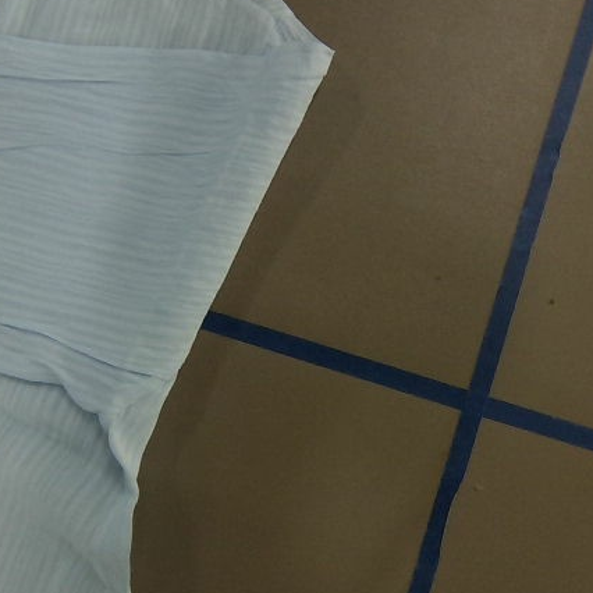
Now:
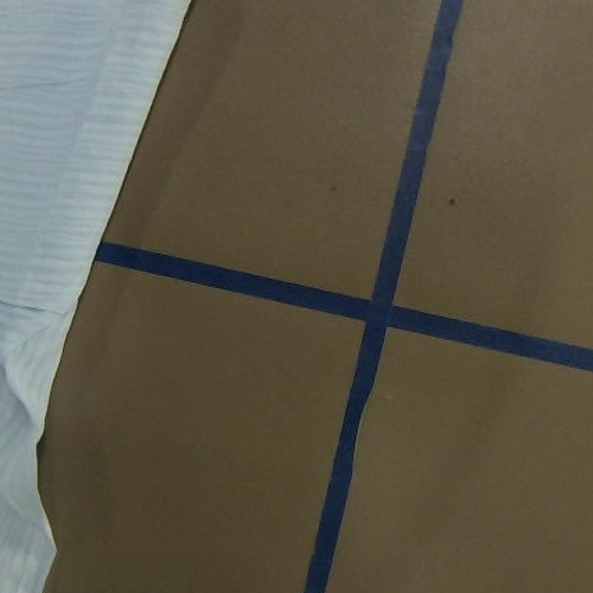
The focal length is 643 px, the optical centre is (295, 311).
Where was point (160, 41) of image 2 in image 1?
[289, 126]
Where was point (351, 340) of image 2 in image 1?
[445, 427]
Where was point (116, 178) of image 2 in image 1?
[230, 251]
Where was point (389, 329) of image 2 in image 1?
[483, 419]
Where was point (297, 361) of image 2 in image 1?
[391, 444]
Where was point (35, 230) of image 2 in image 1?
[147, 295]
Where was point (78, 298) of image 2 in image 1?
[181, 365]
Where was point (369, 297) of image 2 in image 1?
[466, 386]
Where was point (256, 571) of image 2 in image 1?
out of view
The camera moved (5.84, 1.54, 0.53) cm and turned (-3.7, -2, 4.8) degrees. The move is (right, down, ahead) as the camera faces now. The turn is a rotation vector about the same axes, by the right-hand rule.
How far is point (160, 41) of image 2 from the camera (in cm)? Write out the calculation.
Match in image 1: (289, 126)
Lens distortion: small
With the camera's turn undone = (289, 126) rotated by (3.7, 2, -4.8) degrees = (294, 80)
Disparity in x = 294 - 160 = 134 px
Pixels from centre = 294 - 295 = -1 px
Depth = (focal length * move right - pixels from centre * move ahead) / disparity = (643 * 5.84 - (-1) * 0.53) / 134 = (3755.12 - (-0.53)) / 134 = 3755.65 / 134 = 28.0 cm
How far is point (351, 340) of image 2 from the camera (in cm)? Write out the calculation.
Match in image 1: (445, 427)
Lens distortion: small
With the camera's turn undone = (445, 427) rotated by (3.7, 2, -4.8) degrees = (475, 372)
Disparity in x = 475 - 351 = 124 px
Pixels from centre = 475 - 295 = 180 px
Depth = (focal length * move right - pixels from centre * move ahead) / disparity = (643 * 5.84 - 180 * 0.53) / 124 = (3755.12 - 95.4) / 124 = 3659.72 / 124 = 29.5 cm
